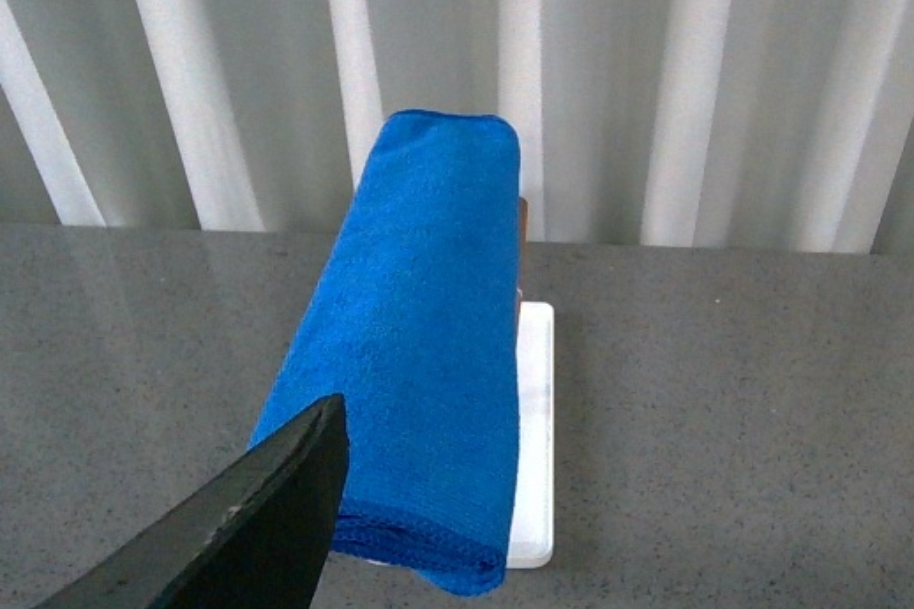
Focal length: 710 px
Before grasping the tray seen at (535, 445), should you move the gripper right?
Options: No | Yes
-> No
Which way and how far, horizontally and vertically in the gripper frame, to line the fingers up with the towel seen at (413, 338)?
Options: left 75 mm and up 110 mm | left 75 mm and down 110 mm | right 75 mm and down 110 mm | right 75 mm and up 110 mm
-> left 75 mm and down 110 mm
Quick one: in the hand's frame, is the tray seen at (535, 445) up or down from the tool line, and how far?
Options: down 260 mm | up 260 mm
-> down 260 mm
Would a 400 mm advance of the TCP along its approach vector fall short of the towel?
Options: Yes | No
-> No
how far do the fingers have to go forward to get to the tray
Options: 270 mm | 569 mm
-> 270 mm
